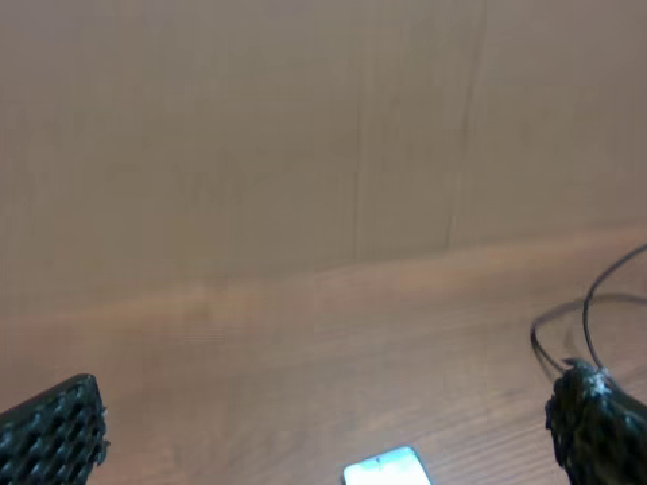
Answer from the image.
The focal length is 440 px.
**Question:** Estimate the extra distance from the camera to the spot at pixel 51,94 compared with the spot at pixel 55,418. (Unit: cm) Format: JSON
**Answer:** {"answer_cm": 39.6}

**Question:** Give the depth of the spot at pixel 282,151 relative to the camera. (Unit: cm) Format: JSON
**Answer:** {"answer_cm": 55.1}

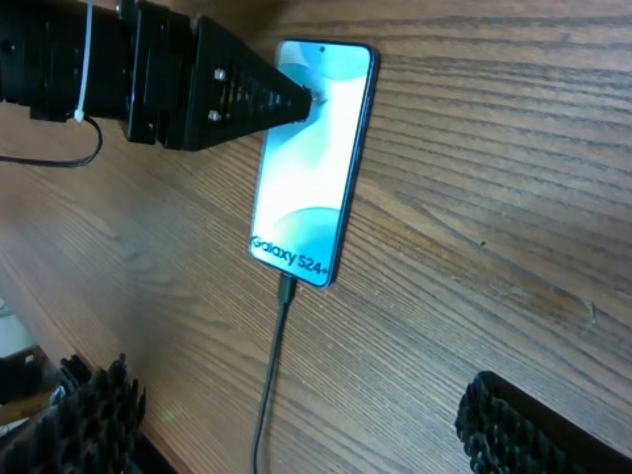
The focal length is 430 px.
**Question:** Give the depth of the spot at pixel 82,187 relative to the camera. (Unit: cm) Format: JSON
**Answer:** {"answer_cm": 48.2}

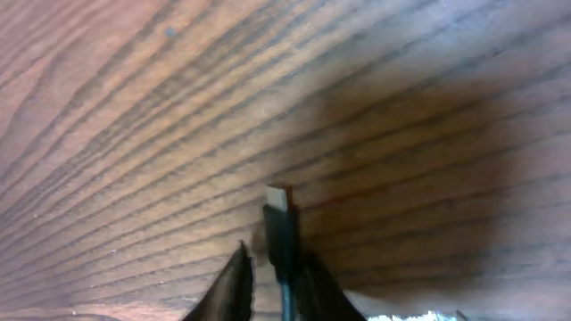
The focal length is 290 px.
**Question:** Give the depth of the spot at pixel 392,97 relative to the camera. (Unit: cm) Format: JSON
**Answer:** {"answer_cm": 7.9}

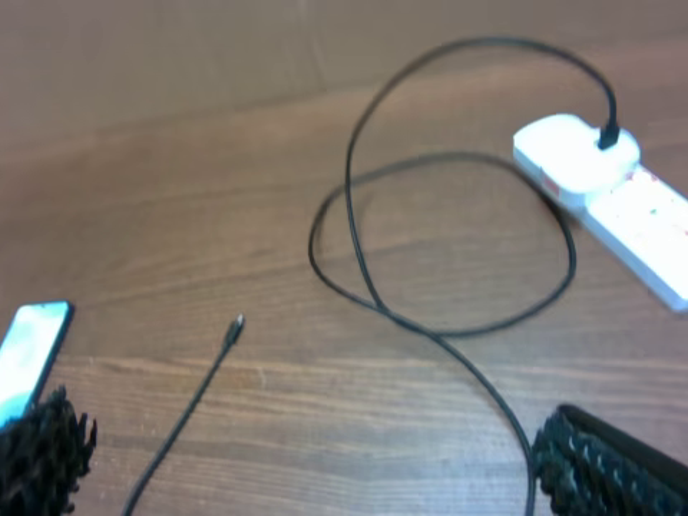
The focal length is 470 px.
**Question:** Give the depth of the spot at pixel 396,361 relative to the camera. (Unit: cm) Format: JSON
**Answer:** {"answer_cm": 37.8}

